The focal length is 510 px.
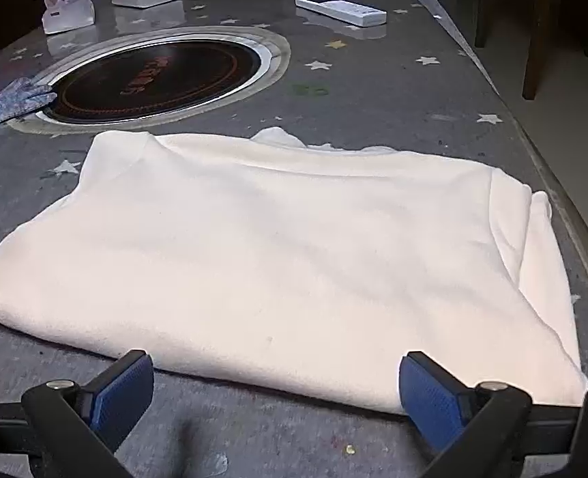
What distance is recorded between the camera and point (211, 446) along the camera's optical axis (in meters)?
0.179

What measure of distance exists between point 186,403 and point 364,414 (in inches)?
2.80

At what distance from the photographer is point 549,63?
242.1 cm

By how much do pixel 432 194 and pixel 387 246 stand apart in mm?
51

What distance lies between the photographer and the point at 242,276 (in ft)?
0.699

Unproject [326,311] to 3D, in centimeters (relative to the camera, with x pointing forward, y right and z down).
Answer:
(19.9, 1.3, 2.9)

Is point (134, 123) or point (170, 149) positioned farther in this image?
point (134, 123)

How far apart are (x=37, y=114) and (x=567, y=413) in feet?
1.668

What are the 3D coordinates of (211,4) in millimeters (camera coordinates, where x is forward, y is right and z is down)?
(749, -132, -379)

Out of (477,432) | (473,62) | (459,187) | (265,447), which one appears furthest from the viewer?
(473,62)

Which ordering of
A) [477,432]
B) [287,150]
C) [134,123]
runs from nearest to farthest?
1. [477,432]
2. [287,150]
3. [134,123]

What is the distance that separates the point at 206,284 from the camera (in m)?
0.210

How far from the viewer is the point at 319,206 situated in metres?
0.257

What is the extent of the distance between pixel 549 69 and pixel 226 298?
2.706 metres

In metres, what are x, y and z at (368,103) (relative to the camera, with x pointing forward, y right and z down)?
(0.407, 0.062, -0.112)

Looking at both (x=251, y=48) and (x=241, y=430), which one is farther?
(x=251, y=48)

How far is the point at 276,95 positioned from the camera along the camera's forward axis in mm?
428

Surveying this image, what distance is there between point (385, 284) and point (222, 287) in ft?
0.226

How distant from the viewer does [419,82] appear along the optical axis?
1.452ft

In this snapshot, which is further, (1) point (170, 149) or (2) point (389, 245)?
(1) point (170, 149)

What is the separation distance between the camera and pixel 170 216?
0.818 feet

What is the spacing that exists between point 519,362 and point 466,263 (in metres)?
0.062

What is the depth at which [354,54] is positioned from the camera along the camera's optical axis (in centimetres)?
50.8
